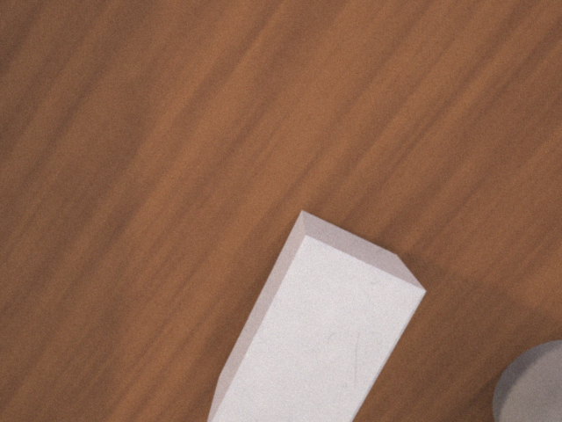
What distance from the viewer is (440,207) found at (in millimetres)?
172

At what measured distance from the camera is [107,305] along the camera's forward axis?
7.13 inches

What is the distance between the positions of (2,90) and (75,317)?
0.09 meters

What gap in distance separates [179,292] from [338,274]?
0.242ft

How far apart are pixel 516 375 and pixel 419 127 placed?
10.2cm

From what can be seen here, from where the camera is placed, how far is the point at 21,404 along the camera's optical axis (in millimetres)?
190

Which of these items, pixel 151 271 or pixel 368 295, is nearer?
pixel 368 295

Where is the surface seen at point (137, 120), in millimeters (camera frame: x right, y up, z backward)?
(-52, 33, -167)

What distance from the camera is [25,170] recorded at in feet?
0.56

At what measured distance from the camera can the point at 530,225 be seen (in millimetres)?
173

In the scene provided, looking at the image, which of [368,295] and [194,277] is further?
[194,277]

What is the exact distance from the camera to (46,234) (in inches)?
6.92

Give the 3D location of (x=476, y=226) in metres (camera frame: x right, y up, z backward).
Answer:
(0.074, -0.006, -0.173)

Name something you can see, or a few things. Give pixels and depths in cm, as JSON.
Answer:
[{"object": "block", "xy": [317, 330], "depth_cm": 13.8}]

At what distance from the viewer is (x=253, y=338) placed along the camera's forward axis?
0.461ft

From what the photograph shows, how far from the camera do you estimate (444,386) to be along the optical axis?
0.19 meters

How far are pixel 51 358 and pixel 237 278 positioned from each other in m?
0.08

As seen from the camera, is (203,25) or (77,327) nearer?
(203,25)
